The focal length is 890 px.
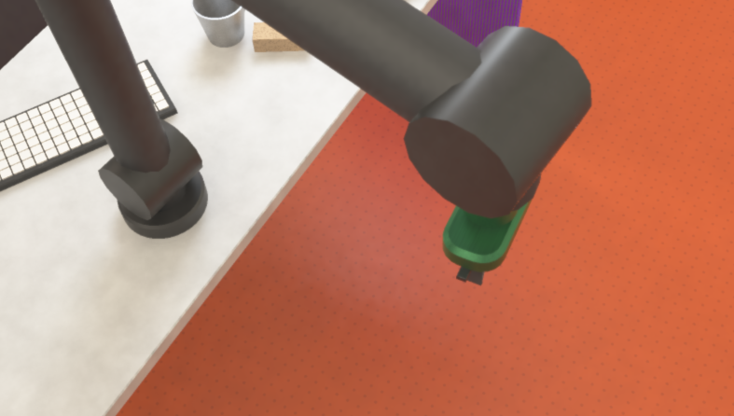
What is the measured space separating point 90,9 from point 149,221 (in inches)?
15.36

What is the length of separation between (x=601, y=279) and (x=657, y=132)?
50.5cm

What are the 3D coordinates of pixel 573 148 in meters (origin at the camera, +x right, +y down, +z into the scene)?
(0.567, -0.163, 2.460)

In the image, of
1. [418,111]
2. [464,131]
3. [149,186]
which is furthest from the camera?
[149,186]

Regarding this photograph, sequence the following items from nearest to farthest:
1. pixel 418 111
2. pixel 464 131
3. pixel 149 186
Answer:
1. pixel 464 131
2. pixel 418 111
3. pixel 149 186

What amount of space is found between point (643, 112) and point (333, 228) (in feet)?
3.083

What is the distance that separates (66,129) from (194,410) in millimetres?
892

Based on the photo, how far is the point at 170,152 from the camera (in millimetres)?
1258

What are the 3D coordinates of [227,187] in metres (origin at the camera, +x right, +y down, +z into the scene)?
(-0.217, -0.031, 1.381)

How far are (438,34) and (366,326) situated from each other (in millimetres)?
1572

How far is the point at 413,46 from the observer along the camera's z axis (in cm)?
66.9

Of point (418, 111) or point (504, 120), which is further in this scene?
point (418, 111)

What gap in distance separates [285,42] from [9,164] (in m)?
0.490

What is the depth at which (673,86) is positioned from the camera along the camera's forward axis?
2567 millimetres

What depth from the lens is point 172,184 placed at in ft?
4.158

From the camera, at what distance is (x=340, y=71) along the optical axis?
0.707 meters

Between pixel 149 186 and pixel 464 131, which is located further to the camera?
pixel 149 186

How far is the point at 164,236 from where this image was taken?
1325mm

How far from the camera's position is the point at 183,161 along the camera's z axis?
4.165 ft

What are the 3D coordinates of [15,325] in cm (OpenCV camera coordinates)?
(-50.1, 16.8, 126.4)

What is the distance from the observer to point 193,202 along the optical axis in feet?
4.349

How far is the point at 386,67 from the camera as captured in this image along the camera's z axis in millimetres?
676

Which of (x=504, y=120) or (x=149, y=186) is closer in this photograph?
(x=504, y=120)
